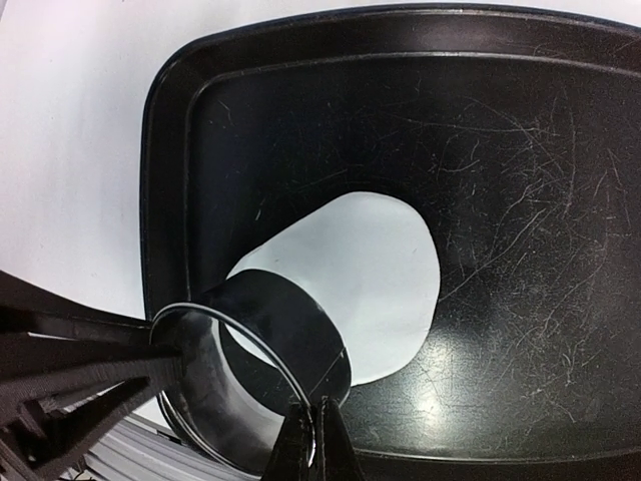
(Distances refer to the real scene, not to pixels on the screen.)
dist the spot at (242,429) to the spot at (148,464): 17.5cm
more distant of the spot at (242,429) / the spot at (184,105): the spot at (184,105)
z offset the spot at (148,464) from the spot at (296,328): 11.9cm
distance between the spot at (310,176) and the spot at (184,105): 8.9cm
depth of the spot at (310,176): 16.6cm
distance from camera to the spot at (167,212): 18.3cm
the spot at (225,212) distance from lens: 18.3cm
Distance (the spot at (225,212), the spot at (296,328)): 10.0cm
